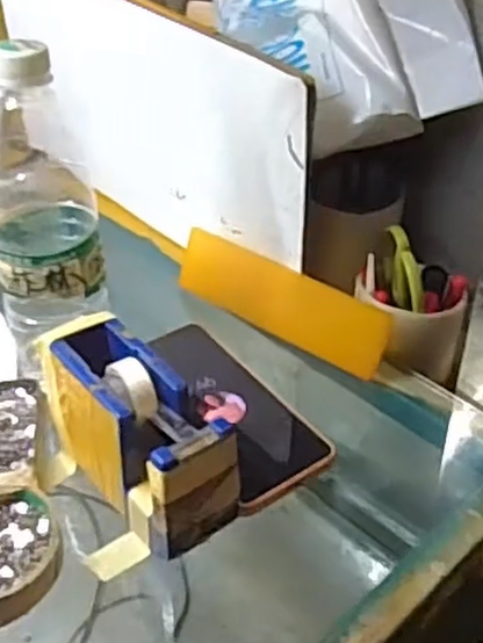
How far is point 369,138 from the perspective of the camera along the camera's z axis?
53.7cm

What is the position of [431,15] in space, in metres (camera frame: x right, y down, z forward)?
(0.129, -0.207, 0.519)

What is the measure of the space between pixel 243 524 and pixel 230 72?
0.44 metres

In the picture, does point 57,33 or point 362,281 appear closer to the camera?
point 362,281

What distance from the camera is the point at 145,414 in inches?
17.11

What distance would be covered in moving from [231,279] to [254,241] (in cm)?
3.5

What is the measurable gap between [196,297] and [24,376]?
0.17m

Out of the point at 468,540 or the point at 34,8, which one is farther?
the point at 34,8

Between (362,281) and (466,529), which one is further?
(362,281)

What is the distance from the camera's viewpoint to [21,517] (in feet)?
1.47

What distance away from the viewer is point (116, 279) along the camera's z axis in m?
0.75

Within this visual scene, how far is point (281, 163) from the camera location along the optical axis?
0.54 m

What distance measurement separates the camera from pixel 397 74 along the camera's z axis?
53.4cm

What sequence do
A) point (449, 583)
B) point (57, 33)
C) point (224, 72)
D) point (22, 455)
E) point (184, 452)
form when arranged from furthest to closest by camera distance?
point (57, 33) > point (224, 72) > point (22, 455) > point (449, 583) > point (184, 452)

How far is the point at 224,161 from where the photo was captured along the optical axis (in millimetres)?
609

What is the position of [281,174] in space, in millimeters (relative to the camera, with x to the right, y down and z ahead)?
(28, -103, 550)

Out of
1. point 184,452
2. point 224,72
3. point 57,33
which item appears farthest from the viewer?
point 57,33

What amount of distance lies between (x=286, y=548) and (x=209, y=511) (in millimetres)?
407

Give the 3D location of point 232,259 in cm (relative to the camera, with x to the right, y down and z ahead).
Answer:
(-0.7, -4.9, 62.5)

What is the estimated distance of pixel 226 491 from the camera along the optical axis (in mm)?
421

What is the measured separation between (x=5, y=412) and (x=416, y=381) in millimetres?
278

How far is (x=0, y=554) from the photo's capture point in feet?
1.41

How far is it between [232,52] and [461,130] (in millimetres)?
188
